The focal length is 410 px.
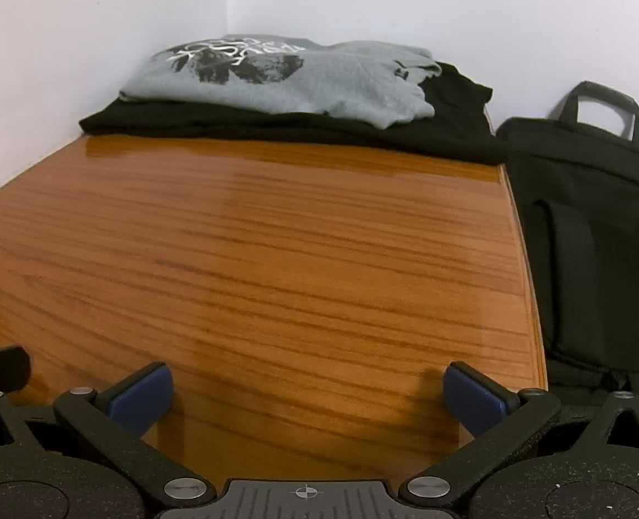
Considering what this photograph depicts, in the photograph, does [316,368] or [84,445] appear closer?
[84,445]

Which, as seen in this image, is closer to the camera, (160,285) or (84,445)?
(84,445)

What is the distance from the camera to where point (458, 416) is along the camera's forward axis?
122 millimetres

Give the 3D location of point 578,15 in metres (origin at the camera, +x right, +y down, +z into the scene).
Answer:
(0.395, -0.378, 0.486)

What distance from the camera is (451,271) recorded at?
0.717ft

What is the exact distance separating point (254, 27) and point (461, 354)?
663mm

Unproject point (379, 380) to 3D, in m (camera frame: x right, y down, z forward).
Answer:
(0.024, 0.047, 0.162)

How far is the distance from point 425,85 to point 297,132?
197 mm

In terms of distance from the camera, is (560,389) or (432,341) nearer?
(432,341)

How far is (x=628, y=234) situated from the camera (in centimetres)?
53.2

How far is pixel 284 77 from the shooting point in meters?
0.394

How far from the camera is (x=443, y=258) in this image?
0.228 metres

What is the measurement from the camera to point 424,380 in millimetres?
162

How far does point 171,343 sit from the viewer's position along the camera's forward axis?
0.173 m

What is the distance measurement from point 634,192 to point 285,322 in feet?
2.054

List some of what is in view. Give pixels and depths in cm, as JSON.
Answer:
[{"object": "black garment", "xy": [300, 129], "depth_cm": 35.2}, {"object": "grey printed T-shirt", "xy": [294, 78], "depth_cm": 39.1}, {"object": "black bag", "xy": [597, 226], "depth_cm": 54.1}, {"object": "wooden table", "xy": [244, 253], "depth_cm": 22.5}]

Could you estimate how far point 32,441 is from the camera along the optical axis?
61 mm

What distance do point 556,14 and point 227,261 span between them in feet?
2.038
